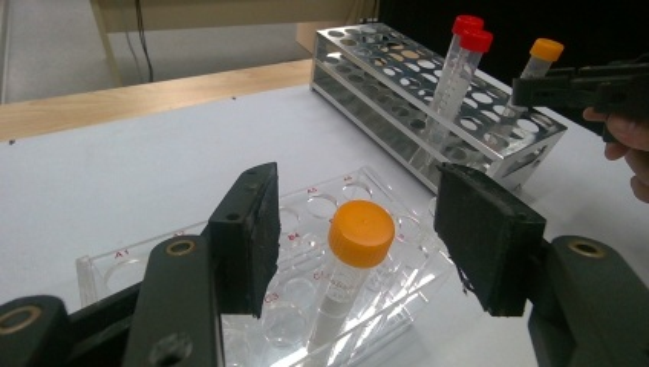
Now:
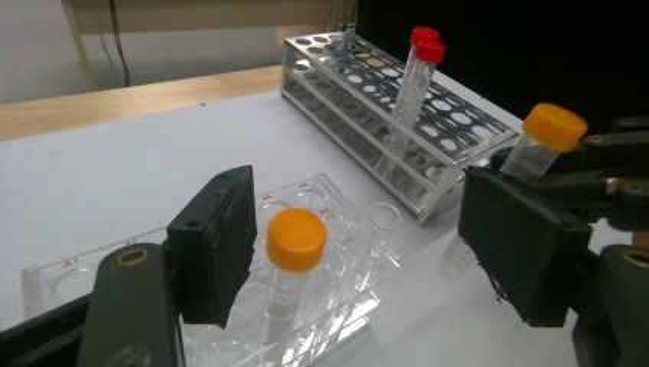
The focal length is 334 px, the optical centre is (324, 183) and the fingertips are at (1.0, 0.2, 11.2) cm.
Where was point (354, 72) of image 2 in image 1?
[387, 65]
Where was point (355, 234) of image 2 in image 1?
[407, 230]
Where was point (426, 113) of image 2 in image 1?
[464, 106]
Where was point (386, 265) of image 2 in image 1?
[440, 262]
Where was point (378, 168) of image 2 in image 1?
[413, 163]
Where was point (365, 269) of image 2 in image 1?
[418, 267]
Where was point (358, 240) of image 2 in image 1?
[410, 237]
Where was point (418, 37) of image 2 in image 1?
[462, 25]
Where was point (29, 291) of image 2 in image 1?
[84, 280]
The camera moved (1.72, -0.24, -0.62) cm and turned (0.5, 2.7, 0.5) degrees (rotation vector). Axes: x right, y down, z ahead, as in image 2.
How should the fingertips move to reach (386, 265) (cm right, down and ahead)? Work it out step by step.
Same point in image 1: (440, 262)
Lens distortion: small
Corrected for the turn = (440, 262) rotated by (-0.5, -2.7, -0.5) degrees = (424, 263)
Disparity in x = 424 - 386 = 38 px
Pixels from centre = 424 - 324 = 100 px
Depth = (focal length × move right - pixels from centre × move ahead) / disparity = (334 × 1.72 - 100 × (-0.62)) / 38 = (574.48 - (-62)) / 38 = 636.48 / 38 = 16.7 cm
Right of the camera = (x - centre x) × depth / focal length = (386 - 324) × 16.7 / 334 = 3.1 cm
Down from the camera = (y - centre y) × depth / focal length = (265 - 183) × 16.7 / 334 = 4.1 cm
Offset = (right, down, depth) - fingertips = (3.1, 4.1, 16.7) - (1.0, 0.2, 11.2) = (2.1, 3.9, 5.5) cm
Is that point where the fingertips would close? no
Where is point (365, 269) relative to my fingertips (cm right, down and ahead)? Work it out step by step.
Same point in image 1: (418, 267)
Lens distortion: small
Corrected for the turn = (418, 267) rotated by (-0.5, -2.7, -0.5) degrees = (402, 268)
Disparity in x = 402 - 365 = 37 px
Pixels from centre = 402 - 324 = 78 px
Depth = (focal length × move right - pixels from centre × move ahead) / disparity = (334 × 1.72 - 78 × (-0.62)) / 37 = (574.48 - (-48.36)) / 37 = 622.84 / 37 = 16.8 cm
Right of the camera = (x - centre x) × depth / focal length = (365 - 324) × 16.8 / 334 = 2.1 cm
Down from the camera = (y - centre y) × depth / focal length = (269 - 183) × 16.8 / 334 = 4.3 cm
Offset = (right, down, depth) - fingertips = (2.1, 4.3, 16.8) - (1.0, 0.2, 11.2) = (1.1, 4.1, 5.6) cm
Is that point where the fingertips would close? no
